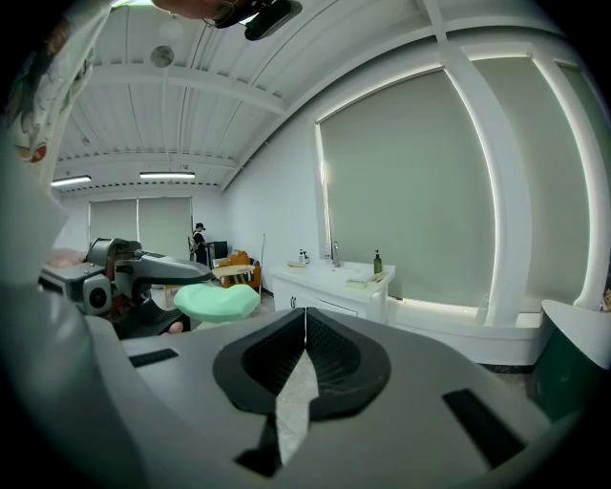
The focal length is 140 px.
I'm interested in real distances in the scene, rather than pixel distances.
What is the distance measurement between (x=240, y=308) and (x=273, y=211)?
2.18 meters

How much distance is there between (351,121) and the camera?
1279 millimetres

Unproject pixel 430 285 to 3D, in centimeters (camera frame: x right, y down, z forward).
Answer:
(101.4, 36.9, 94.9)

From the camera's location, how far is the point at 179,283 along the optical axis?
0.11m

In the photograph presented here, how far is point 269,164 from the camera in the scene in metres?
2.20

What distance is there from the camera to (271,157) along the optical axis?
2.14 meters

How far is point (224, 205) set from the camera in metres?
4.39

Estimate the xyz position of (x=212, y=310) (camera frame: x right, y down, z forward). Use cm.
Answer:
(-8.1, 6.1, 10.5)

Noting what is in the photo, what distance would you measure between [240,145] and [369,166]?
256.4cm

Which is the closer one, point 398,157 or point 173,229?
point 398,157

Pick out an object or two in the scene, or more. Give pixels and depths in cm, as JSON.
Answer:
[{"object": "bottle", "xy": [377, 262], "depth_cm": 101.8}, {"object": "soap", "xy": [216, 301], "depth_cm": 11.1}, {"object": "white vanity counter", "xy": [330, 278], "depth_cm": 103.1}]

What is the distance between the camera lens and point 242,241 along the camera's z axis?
3.28 m

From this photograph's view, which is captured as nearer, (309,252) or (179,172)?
(309,252)

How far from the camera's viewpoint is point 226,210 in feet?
14.05

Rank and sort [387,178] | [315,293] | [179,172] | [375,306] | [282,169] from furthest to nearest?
[179,172] > [282,169] > [387,178] > [315,293] > [375,306]

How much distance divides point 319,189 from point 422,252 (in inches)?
47.41

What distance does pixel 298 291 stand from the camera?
1.13 m

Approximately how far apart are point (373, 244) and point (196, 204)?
4.96m
